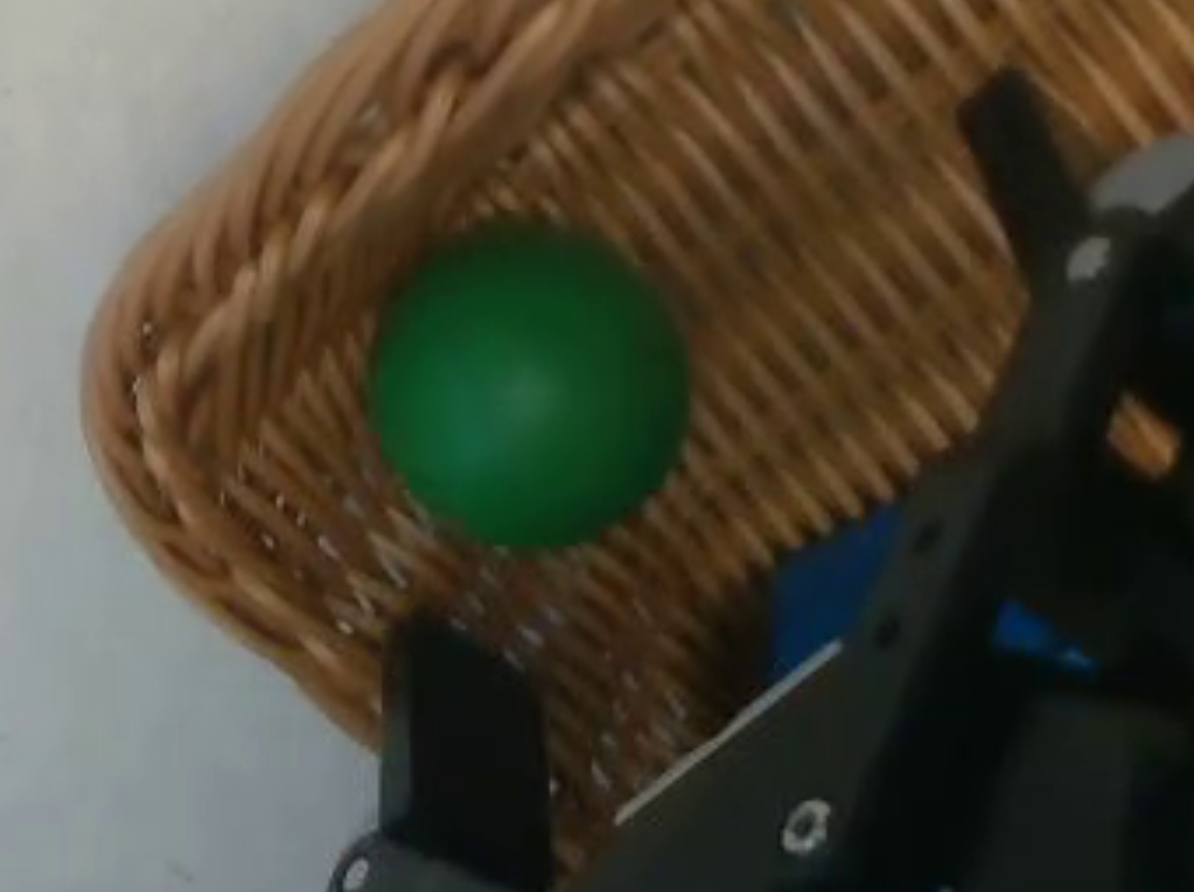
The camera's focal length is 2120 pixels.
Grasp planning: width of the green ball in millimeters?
43 millimeters
